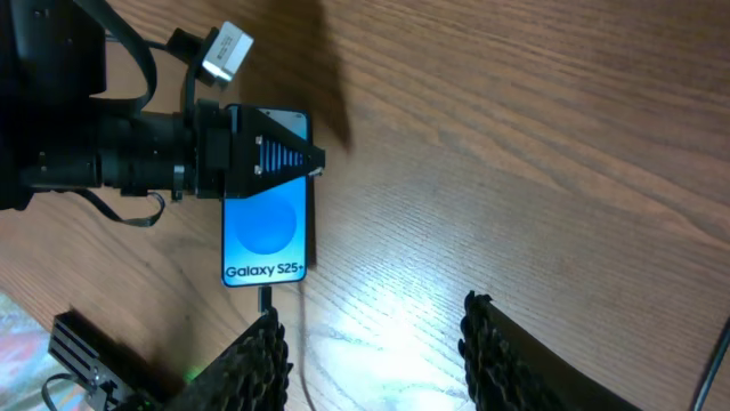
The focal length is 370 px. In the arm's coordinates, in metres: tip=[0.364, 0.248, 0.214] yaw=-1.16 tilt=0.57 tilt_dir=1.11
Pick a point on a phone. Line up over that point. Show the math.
Phone: at (267, 218)
Where the gripper would land: (467, 247)
Gap right in the image ≈ -0.163 m
Gap up in the image ≈ 0.022 m
Image right, in the arm's axes = (cos(yaw), sin(yaw)) = (cos(-1.16), sin(-1.16)) = (0.399, -0.917)
Image up, in the arm's axes = (-sin(yaw), cos(yaw)) = (0.917, 0.399)
Move = gap right × image right + gap up × image up = -0.163 × (0.399, -0.917) + 0.022 × (0.917, 0.399) = (-0.045, 0.158) m
New position = tip + move = (0.364, 0.248) + (-0.045, 0.158) = (0.319, 0.406) m
Length of the move = √((-0.045)² + 0.158²) = 0.164 m
Lined up before moving (within 0.02 m)? 0.164 ≥ 0.02, so no
